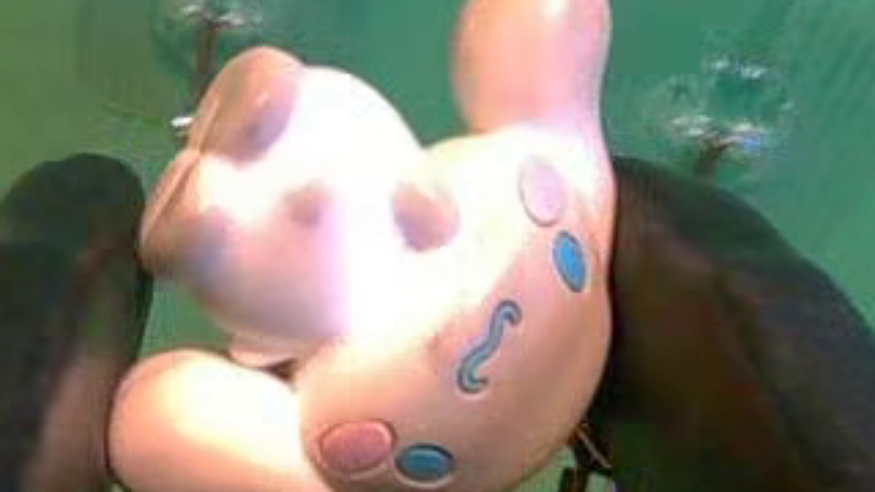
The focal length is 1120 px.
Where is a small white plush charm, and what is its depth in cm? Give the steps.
Pixel: (406, 296)
Opposite edges: (148, 204), (606, 269)
Apparent size = sqrt((606 - 148)^2 + (269 - 204)^2) = 463 px
Actual size: about 3.6 cm
Depth = focal length * actual size / apparent size = 1120 * 3.6 / 463 = 8.7 cm
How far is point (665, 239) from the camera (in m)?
0.083
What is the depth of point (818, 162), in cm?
20.3
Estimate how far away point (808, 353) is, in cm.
6.7
